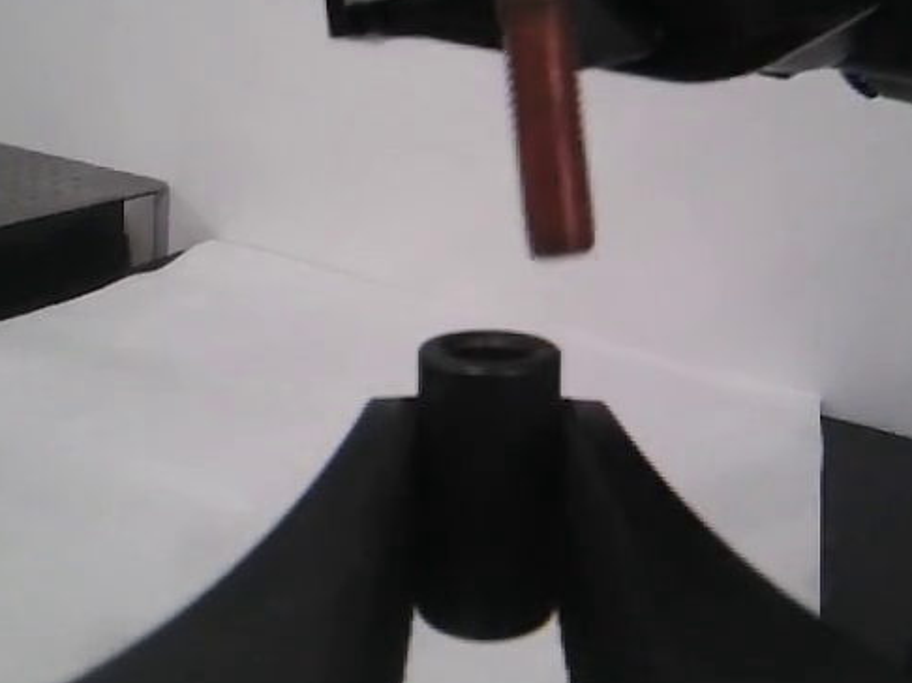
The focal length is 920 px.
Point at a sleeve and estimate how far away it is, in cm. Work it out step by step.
Location: (488, 488)
Edge pixels: (487, 331), (487, 640)
Size in the image = 640 - 331 = 309 px
Real size ~ 3.6 cm
Depth = focal length * real size / size in the image = 920 * 3.6 / 309 = 10.7 cm
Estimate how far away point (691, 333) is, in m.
0.79
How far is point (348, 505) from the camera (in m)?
0.09
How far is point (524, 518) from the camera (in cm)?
10.7
